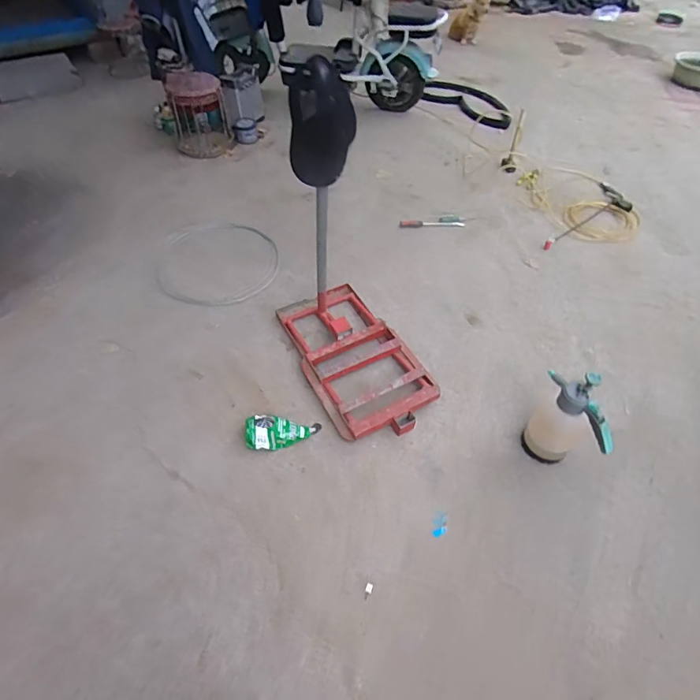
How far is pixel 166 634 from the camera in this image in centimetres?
99.1

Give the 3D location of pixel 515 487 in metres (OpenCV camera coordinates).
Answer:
(0.449, 0.374, 1.214)

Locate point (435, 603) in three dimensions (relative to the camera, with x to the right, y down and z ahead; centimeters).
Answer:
(20.1, 59.7, 105.0)

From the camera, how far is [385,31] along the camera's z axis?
2265mm

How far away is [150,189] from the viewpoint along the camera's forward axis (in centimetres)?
203.0

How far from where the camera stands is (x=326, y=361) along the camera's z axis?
56.47 inches

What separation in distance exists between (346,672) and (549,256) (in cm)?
158.2

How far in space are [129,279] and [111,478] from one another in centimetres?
78.0

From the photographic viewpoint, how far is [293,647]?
96.1 cm

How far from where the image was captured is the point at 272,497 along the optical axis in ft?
3.88

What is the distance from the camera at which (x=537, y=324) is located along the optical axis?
1.59 m

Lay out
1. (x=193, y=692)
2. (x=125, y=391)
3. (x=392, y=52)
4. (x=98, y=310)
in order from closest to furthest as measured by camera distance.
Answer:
(x=193, y=692) < (x=125, y=391) < (x=98, y=310) < (x=392, y=52)

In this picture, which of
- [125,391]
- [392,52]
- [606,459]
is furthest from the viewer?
[392,52]

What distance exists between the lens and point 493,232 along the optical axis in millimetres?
1879

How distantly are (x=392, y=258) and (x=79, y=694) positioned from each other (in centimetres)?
157.7

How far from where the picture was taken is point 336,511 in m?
1.16

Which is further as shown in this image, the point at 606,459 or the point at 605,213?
the point at 605,213

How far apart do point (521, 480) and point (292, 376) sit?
2.432 feet

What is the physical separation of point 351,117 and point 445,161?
1.26 meters

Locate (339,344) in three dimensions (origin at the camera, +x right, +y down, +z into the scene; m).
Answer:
(-0.035, -0.019, 1.469)

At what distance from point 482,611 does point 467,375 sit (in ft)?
2.20

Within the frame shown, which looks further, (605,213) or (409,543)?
(605,213)

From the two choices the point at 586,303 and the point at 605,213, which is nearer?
the point at 586,303
